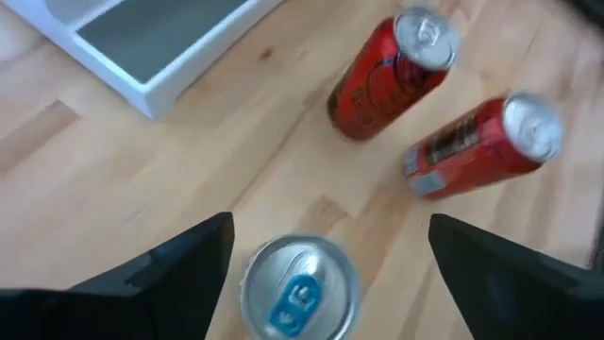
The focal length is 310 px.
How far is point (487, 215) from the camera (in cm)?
33.9
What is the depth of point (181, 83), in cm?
26.5
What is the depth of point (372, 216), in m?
0.297
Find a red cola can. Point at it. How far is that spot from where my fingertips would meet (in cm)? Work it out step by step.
Where the fingertips would meet: pixel (332, 226), depth: about 11.0 cm
Red cola can: pixel (497, 143), depth: about 21.9 cm
Forward = object depth - fingertip depth = 21.9 - 11.0 = 10.9 cm
Right of the fingertips: about 12.9 cm
Down from the fingertips: about -4.1 cm
Total distance = sqrt(forward^2 + right^2 + down^2) = sqrt(10.9^2 + 12.9^2 + (-4.1)^2) = 17.4 cm
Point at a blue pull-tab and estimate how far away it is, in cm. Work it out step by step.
Position in the image: (298, 301)
Edge pixels: (281, 295), (311, 313)
Span in pixels = sqrt((311 - 281)^2 + (313 - 295)^2) = 35 px
Real span: about 1.4 cm
Depth = focal length * real span / span in pixels = 310 * 1.4 / 35 = 12.4 cm
